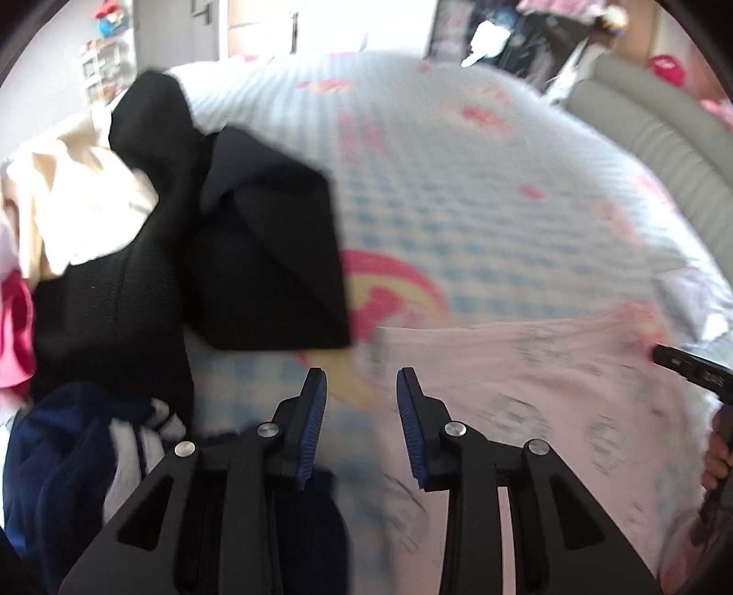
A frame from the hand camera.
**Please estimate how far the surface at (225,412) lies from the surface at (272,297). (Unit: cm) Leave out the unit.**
6.7

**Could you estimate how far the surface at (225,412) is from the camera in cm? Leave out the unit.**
12.8

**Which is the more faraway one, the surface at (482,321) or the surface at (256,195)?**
surface at (482,321)

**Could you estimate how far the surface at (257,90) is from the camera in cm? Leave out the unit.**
43.7

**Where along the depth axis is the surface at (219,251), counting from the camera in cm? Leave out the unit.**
14.3

